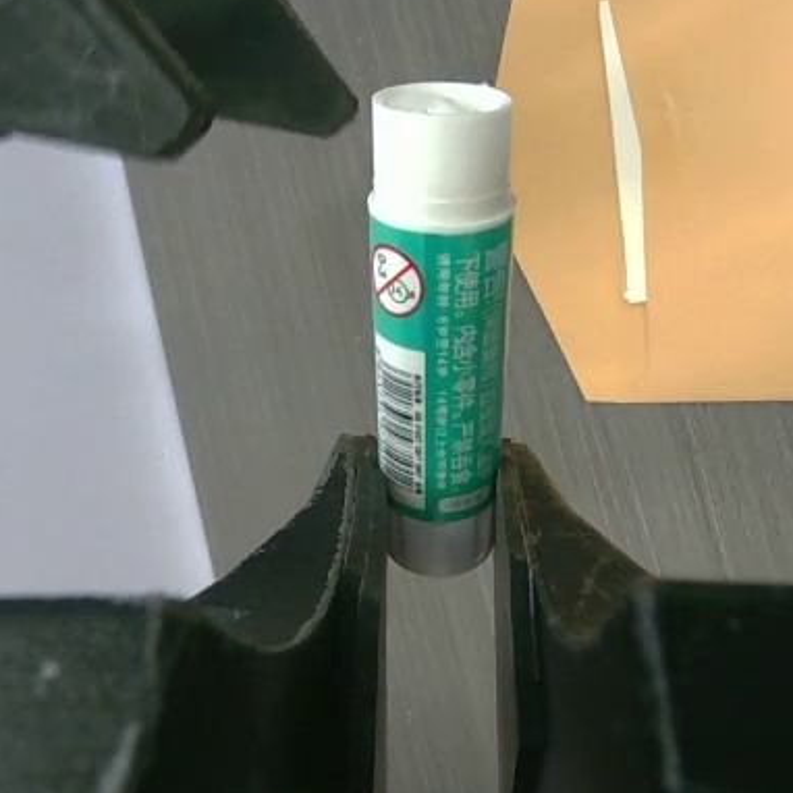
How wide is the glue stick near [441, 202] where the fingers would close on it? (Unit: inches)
roughly 0.7 in

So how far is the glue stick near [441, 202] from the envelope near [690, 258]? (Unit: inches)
roughly 10.2 in

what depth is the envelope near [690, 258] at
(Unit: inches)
roughly 13.3 in

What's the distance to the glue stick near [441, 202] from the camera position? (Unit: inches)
roughly 3.9 in

